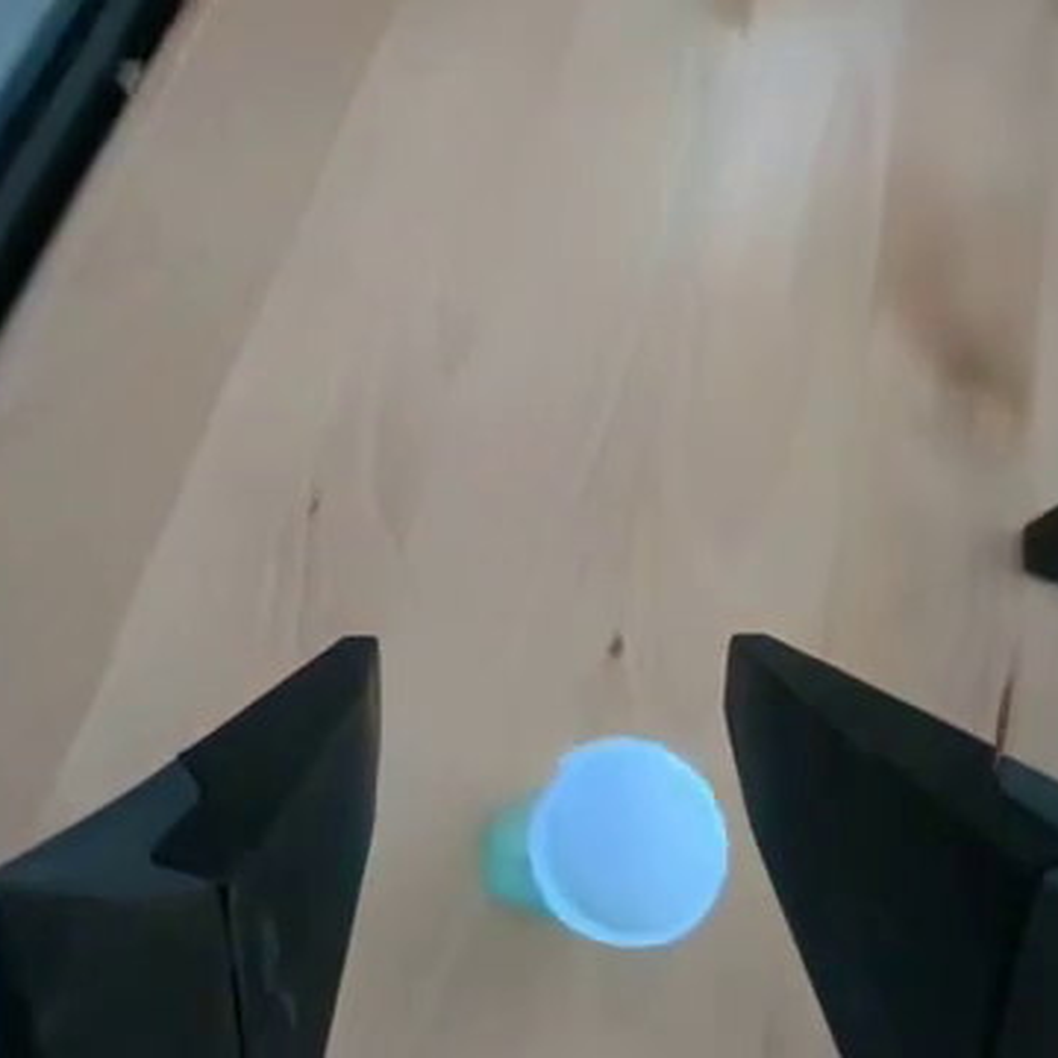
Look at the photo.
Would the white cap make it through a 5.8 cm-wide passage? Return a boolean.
true
